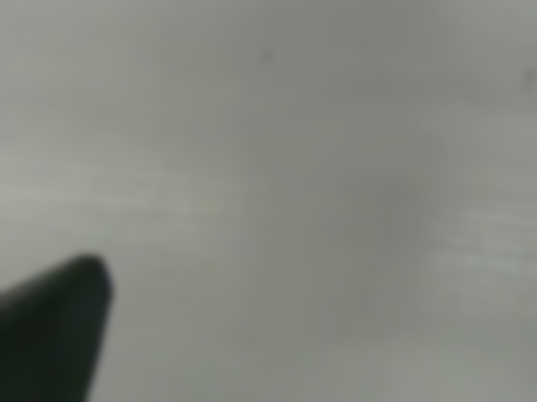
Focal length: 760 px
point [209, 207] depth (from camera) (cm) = 28.1
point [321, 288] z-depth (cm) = 28.2
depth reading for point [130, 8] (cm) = 26.5
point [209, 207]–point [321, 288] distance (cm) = 5.1
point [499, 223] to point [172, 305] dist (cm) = 12.7
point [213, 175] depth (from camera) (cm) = 27.7
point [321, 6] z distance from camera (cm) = 25.3
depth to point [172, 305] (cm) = 29.6
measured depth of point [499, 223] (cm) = 26.2
